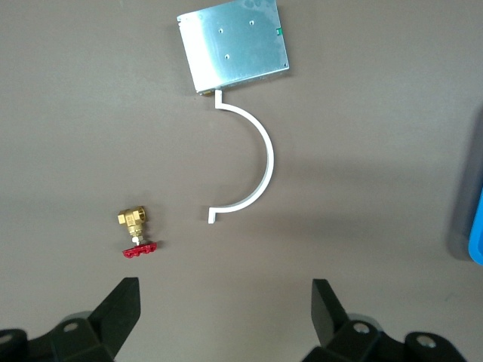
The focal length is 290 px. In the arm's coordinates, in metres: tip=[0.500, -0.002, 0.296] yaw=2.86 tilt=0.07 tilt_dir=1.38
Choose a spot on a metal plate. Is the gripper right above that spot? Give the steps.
Metal plate: pixel (234, 43)
Where the gripper would land: (236, 193)
Error right in the image ≈ 0.002 m
Error up in the image ≈ 0.211 m
Image right, in the arm's axes = (cos(yaw), sin(yaw)) = (cos(2.86), sin(2.86)) = (-0.961, 0.278)
Image up, in the arm's axes = (-sin(yaw), cos(yaw)) = (-0.278, -0.961)
Move = error right · image right + error up · image up = 0.002 · (-0.961, 0.278) + 0.211 · (-0.278, -0.961) = (-0.061, -0.202) m
Goal = tip + move = (0.500, -0.002) + (-0.061, -0.202) = (0.439, -0.204) m
Distance to move = √((-0.061)² + (-0.202)²) = 0.211 m
Lined up (within 0.02 m)? 0.211 ≥ 0.02, so no
